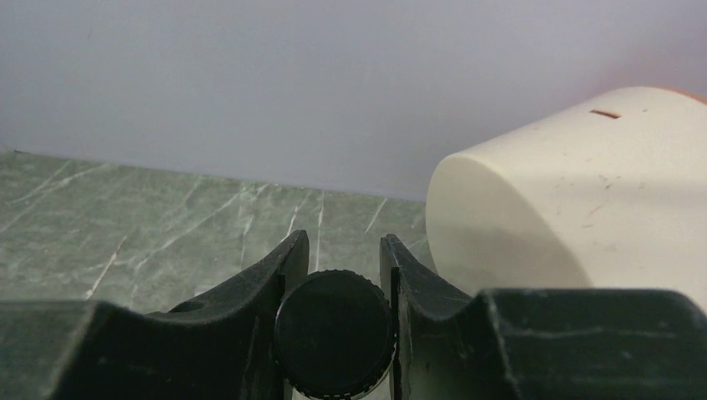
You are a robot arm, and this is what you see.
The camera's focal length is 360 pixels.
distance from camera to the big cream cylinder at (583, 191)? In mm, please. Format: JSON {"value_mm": 215}
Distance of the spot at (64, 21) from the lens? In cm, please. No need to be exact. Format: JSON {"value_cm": 40}
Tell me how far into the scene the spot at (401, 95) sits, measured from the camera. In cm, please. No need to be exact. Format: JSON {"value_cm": 39}
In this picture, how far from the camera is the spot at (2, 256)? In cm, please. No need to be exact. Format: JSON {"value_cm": 49}
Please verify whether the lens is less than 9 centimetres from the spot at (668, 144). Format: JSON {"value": false}
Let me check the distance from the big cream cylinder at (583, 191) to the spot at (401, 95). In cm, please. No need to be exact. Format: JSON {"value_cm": 22}
